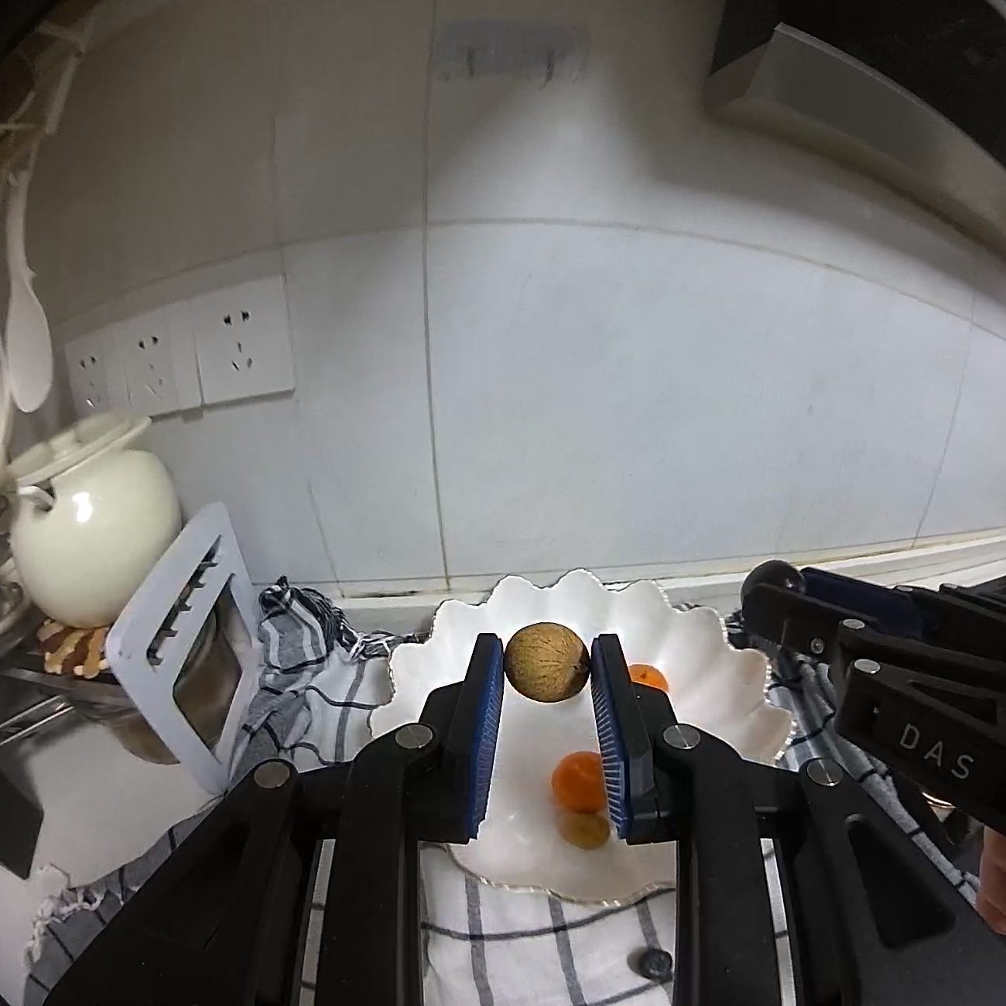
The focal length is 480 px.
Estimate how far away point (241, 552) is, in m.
0.38
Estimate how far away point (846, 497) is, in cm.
44.6
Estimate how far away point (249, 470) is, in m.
0.34
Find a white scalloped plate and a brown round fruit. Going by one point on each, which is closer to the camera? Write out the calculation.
White scalloped plate: pixel (716, 686), depth: about 35.0 cm
Brown round fruit: pixel (545, 655), depth: about 12.0 cm
Compare the depths: 12.0 < 35.0
Answer: brown round fruit
